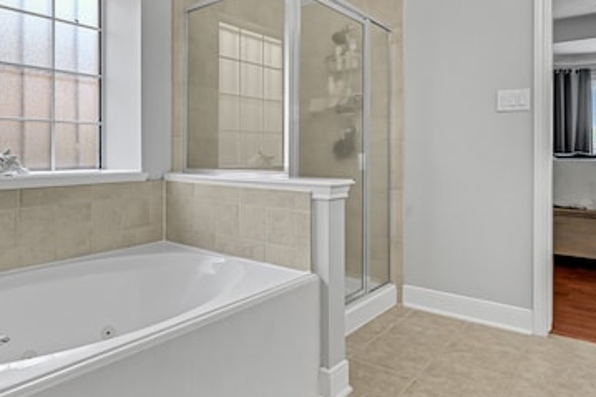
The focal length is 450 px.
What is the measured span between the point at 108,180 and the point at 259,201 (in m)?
0.81

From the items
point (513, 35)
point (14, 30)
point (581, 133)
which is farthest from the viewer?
point (581, 133)

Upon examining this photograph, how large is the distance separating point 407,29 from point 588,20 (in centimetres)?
358

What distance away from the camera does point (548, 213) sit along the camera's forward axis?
255cm

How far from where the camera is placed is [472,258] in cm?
278

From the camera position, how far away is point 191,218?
7.68 ft

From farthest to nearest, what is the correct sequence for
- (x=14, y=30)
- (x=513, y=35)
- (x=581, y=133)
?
(x=581, y=133) → (x=513, y=35) → (x=14, y=30)

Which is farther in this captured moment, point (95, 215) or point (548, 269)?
point (548, 269)

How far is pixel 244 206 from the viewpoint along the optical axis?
2.07m

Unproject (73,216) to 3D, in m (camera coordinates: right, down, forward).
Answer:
(-1.07, 0.08, 2.06)

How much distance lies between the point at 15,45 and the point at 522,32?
2.67 meters

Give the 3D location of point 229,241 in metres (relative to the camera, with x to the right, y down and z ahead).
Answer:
(-0.33, 0.20, 2.15)

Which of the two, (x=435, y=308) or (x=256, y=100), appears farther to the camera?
(x=435, y=308)

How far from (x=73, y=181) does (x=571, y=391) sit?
2.35m

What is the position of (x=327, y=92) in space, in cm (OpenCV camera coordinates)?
(16, -61, 251)

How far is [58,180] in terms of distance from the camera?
77.9 inches

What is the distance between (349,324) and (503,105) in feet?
4.92

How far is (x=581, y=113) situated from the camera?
6.76m

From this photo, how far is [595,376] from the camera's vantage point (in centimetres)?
216

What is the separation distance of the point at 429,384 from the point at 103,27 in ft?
8.05

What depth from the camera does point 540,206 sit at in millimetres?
2533

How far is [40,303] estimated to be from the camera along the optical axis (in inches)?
70.8

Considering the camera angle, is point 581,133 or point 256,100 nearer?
point 256,100
